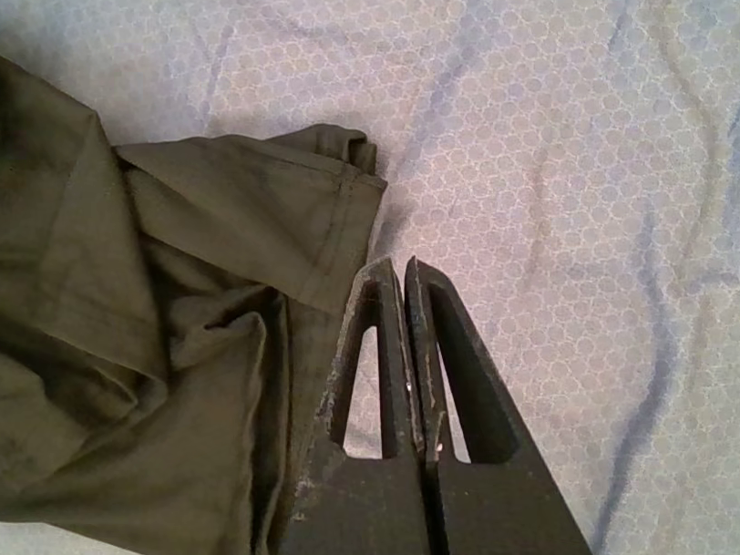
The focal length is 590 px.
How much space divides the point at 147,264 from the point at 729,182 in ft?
0.805

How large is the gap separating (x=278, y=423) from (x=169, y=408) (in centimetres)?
5.2

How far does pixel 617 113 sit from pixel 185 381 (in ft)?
0.732

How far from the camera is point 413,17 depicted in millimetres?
259

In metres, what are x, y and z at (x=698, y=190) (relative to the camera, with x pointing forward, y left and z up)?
(0.246, -0.136, 0.036)

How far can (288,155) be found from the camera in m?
0.250

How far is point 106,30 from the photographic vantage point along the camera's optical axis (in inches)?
10.82

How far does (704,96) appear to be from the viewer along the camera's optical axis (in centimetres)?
24.4

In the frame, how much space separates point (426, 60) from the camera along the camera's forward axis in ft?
0.850

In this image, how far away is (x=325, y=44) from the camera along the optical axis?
0.866 ft

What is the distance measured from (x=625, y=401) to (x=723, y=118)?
12.4 centimetres

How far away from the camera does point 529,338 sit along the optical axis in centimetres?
25.3

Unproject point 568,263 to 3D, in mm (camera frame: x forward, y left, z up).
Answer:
(252, -84, 6)

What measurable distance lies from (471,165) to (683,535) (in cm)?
17.9

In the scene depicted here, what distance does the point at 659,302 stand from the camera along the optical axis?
24.9 centimetres

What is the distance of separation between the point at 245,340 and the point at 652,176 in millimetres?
188

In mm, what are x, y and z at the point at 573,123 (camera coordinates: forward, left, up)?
(251, -86, 65)

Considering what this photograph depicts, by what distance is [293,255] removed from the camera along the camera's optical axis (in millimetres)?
242
